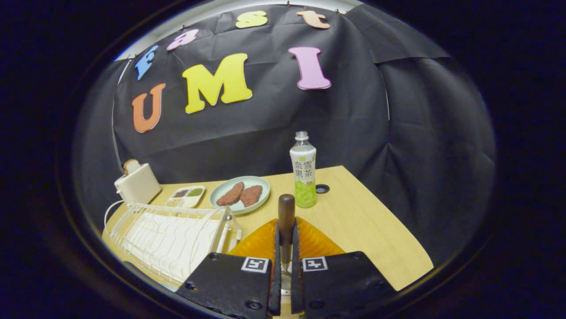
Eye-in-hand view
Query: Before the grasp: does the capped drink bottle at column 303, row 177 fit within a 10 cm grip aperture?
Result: yes
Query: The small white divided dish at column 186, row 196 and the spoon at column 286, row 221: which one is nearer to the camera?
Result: spoon
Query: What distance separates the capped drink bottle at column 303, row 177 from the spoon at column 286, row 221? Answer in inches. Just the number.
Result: 8.1
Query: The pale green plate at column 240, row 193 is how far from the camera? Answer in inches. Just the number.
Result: 16.7
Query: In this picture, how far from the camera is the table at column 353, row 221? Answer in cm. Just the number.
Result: 28.0
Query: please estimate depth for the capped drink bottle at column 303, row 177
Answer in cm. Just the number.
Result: 30.9
